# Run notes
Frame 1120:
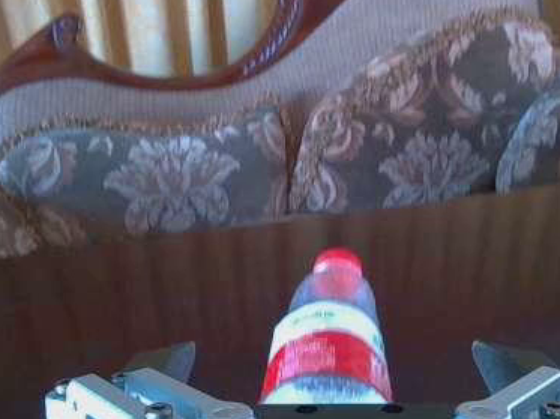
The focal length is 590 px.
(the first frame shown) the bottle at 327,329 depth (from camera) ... 0.28 meters
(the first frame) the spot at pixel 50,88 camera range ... 1.53 meters
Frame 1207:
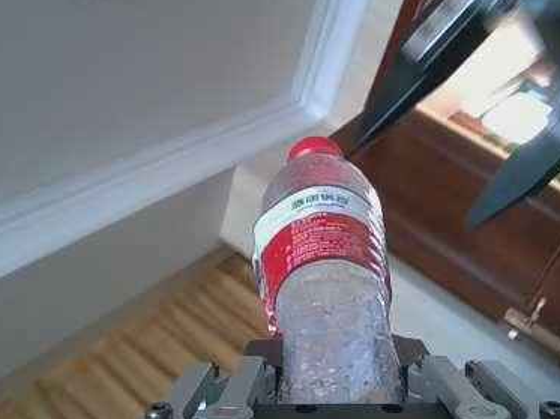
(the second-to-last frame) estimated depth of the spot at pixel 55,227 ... 1.36 meters
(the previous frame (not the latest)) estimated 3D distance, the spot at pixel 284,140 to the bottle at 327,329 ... 1.26 meters
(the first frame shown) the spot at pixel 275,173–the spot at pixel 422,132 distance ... 0.39 meters
